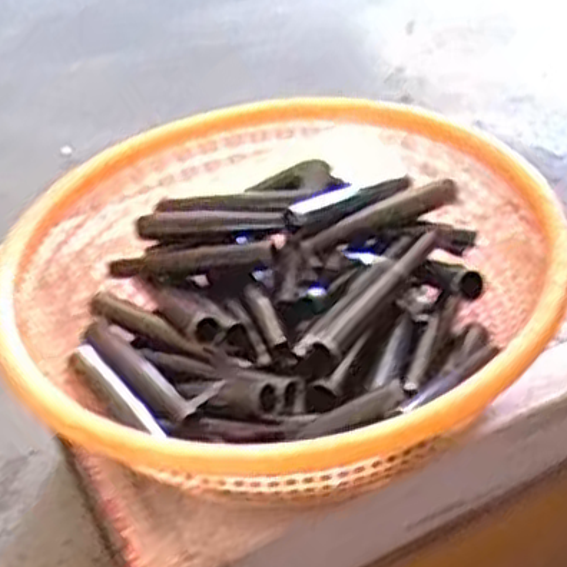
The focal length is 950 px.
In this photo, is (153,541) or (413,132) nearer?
(153,541)

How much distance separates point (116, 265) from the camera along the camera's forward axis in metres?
0.795

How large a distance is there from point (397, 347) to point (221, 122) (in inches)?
10.11

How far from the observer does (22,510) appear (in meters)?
1.036

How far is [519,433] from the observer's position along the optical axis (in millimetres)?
710

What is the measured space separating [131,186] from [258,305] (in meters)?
0.165

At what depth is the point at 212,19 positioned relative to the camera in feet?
6.013

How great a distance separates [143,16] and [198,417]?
1470mm

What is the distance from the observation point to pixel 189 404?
66.1 centimetres

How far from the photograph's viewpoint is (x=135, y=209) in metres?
0.815

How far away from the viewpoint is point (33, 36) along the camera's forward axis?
6.423 feet

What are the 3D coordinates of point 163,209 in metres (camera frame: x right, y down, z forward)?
(-0.099, -0.061, 0.805)

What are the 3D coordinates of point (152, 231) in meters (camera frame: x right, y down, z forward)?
(-0.107, -0.042, 0.792)

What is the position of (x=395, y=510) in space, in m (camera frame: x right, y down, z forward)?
(0.090, 0.182, 0.748)

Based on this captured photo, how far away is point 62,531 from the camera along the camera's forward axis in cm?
100.5

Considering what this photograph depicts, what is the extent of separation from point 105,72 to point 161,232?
3.229 feet

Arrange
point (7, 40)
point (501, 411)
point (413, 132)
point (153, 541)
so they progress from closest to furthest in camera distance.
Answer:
point (153, 541), point (501, 411), point (413, 132), point (7, 40)

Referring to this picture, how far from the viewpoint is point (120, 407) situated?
2.221 ft

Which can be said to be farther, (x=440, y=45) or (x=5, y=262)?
(x=440, y=45)

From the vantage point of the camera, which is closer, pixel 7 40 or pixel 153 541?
pixel 153 541

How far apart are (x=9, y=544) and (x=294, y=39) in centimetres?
109.5

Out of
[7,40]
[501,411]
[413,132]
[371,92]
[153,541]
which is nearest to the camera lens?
[153,541]

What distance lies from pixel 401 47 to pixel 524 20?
0.224m
